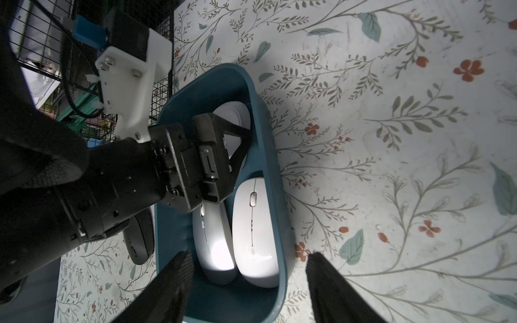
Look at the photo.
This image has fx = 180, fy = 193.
Straight-line range from the fingertips to the grey mouse located at (210, 224): 0.150 m.
Straight-line range from the fingertips to the white mouse located at (252, 227): 0.107 m.
Straight-line range from the fingertips to the black mouse located at (139, 233): 0.299 m.
